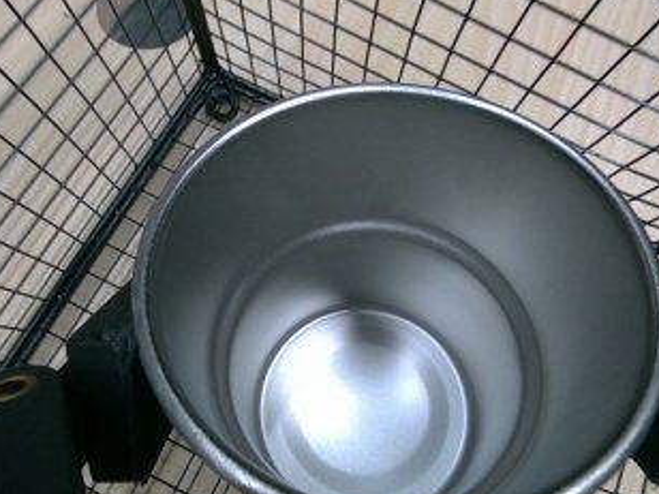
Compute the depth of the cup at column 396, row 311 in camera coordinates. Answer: 4.7 inches
